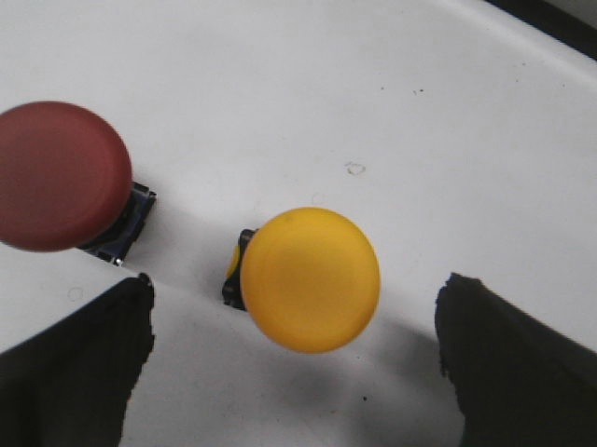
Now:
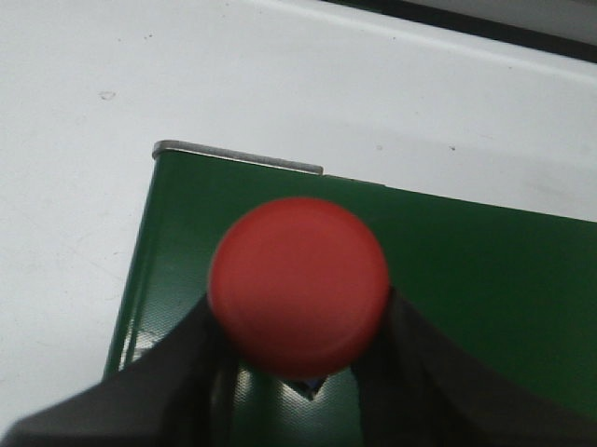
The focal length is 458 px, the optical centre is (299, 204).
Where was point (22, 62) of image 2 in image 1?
[259, 95]
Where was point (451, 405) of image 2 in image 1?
on the gripper
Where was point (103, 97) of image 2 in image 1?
[350, 170]
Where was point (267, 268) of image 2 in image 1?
moved
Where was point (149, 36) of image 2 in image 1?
[420, 91]
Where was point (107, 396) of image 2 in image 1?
on the gripper
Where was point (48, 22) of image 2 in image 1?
[298, 41]
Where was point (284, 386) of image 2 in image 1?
on the gripper
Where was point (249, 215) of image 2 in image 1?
moved
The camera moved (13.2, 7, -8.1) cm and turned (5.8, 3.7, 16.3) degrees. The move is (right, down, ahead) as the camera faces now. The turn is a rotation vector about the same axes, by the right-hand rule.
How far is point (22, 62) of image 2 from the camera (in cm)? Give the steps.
Match in image 1: (259, 95)
Lens distortion: small
Without the rotation = (259, 95) rotated by (-5.8, -3.7, -16.3) degrees = (208, 161)
Shift in x = 208 − 22 = 186 px
Pixels from centre = 208 − 299 = -91 px
Depth = (focal length × move right − pixels from centre × move ahead) / shift = (458 × 13.2 − (-91) × (-8.1)) / 186 = (6045.6 − 737.1) / 186 = 5308.5 / 186 = 28.5 cm
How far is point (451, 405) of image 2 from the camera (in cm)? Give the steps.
Match in image 1: it moves with the camera, so can't triangulate
Estimated depth ≈ 6.1 cm
